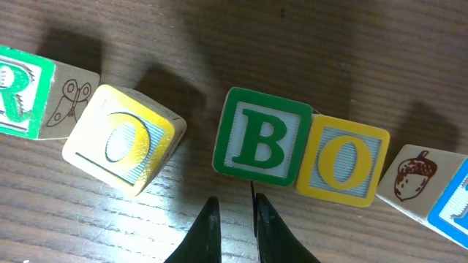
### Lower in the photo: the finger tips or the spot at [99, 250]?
the spot at [99, 250]

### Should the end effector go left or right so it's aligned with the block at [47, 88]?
left

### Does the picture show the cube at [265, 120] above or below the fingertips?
above

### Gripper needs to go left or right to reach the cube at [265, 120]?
right

